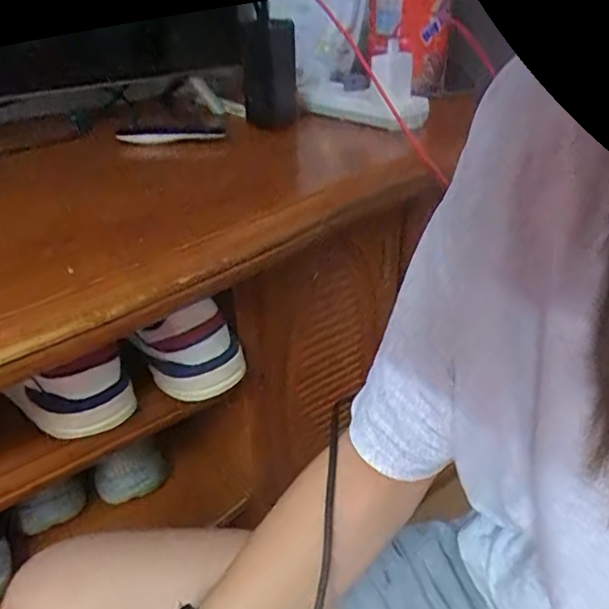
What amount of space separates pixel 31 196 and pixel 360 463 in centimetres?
53.5

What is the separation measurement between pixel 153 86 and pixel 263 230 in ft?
1.922

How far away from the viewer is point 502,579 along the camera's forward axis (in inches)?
15.81

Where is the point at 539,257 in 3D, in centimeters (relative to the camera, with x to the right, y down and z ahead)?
(10.7, -2.2, 26.9)

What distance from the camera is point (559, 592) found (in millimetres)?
316

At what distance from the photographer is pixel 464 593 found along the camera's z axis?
0.415m

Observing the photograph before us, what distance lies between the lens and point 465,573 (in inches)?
16.64

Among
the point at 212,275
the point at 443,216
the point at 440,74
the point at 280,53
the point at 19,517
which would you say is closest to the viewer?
the point at 443,216

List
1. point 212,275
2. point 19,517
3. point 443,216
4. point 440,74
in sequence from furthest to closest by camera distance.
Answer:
point 440,74 > point 19,517 > point 212,275 > point 443,216

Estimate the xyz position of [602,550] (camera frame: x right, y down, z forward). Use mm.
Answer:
(145, 120, 287)

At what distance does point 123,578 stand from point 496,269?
1.111 ft

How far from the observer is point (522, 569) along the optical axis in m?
0.391

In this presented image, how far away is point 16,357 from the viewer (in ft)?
1.234

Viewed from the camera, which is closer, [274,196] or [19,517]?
[19,517]

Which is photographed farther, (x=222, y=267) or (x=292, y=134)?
(x=292, y=134)

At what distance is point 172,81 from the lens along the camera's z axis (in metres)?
0.997

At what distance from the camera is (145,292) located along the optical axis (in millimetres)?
435

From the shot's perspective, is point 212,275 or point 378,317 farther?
point 378,317

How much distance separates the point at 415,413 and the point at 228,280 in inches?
8.25

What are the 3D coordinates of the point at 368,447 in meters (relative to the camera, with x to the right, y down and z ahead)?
(0.040, 0.089, 0.370)

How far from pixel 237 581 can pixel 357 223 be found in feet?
1.391

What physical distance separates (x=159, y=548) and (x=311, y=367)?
0.335 meters

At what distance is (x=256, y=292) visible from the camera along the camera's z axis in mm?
625
